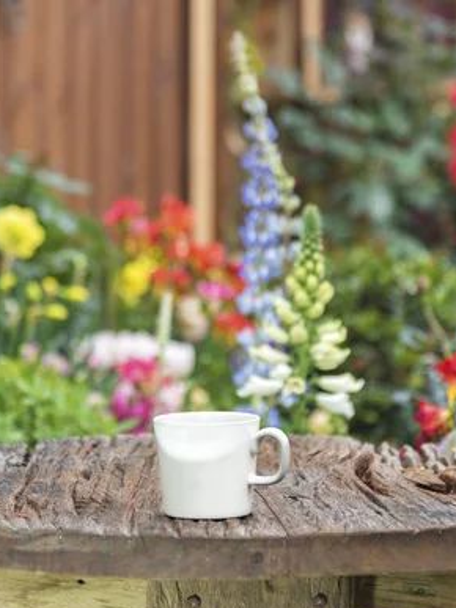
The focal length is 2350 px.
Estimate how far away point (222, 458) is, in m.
2.676
